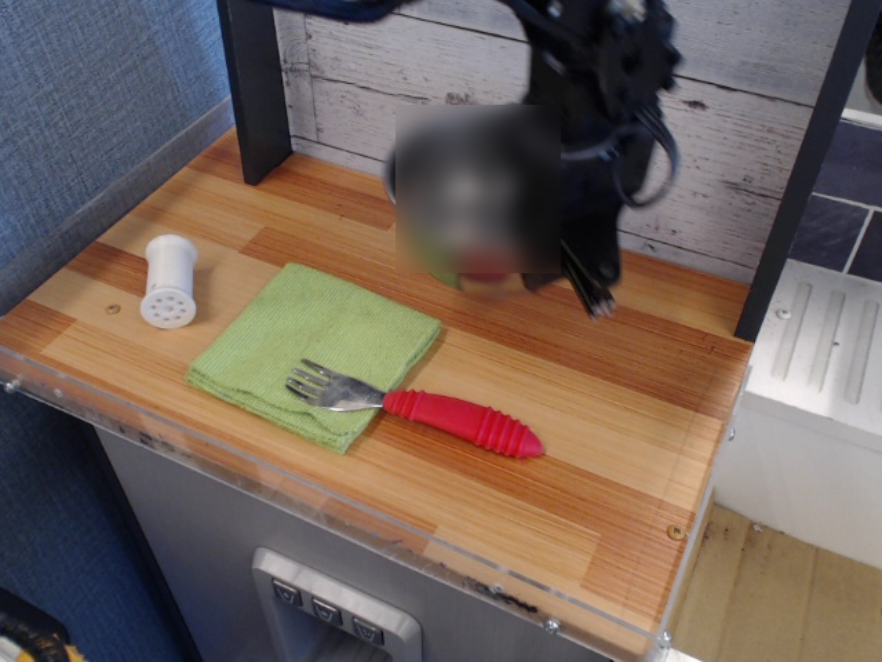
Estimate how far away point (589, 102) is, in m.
0.291
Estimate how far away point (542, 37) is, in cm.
29.1
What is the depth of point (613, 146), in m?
0.323
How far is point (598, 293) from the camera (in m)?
0.351
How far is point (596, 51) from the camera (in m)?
0.258
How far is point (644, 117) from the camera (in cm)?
31.9
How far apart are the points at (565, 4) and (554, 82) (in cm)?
6.6
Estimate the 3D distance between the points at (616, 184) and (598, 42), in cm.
10.1
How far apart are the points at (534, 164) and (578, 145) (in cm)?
3.6
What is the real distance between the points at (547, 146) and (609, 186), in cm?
4.8
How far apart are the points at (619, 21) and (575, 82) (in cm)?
3.6
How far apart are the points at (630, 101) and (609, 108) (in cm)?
1.2
